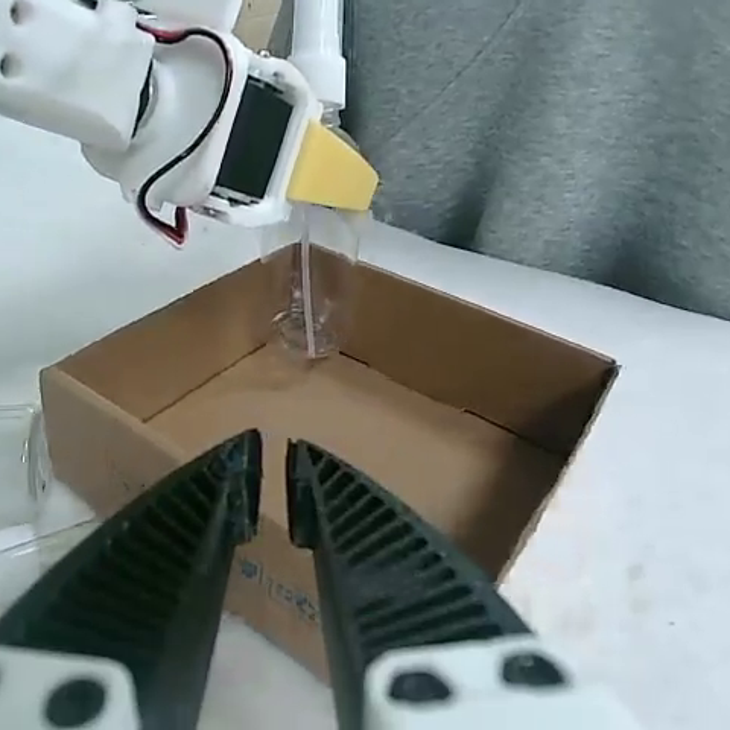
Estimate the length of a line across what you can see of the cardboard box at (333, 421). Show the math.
Physical size: about 16.5 cm
Opposite edges: (173, 303), (514, 555)
Size in pixels = sqrt((514 - 173)^2 + (555 - 303)^2) = 424 px
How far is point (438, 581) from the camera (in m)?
0.095
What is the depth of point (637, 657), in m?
0.225
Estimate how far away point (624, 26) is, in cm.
35.7
